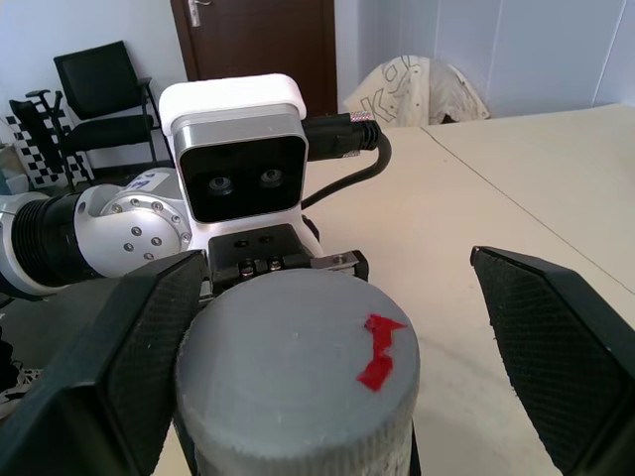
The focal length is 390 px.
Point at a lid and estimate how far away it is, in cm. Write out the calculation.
Pixel: (299, 367)
Endpoints: (177, 372), (420, 372)
Size in pixels = 420 - 177 = 243 px
Physical size ≈ 4.5 cm
Depth = focal length · physical size / size in pixels = 390 · 4.5 / 243 = 7.2 cm
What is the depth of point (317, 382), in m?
0.07
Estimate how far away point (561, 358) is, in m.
0.07
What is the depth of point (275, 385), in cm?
6.9
